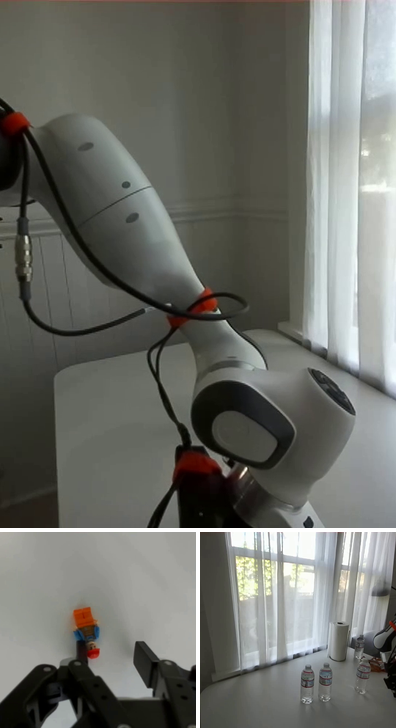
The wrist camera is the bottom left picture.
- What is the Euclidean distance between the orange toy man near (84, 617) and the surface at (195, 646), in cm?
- 10.8 cm
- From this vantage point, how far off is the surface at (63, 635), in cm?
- 17.5 cm
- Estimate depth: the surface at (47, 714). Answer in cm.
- 11.2 cm
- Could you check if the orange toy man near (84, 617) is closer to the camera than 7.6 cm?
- No
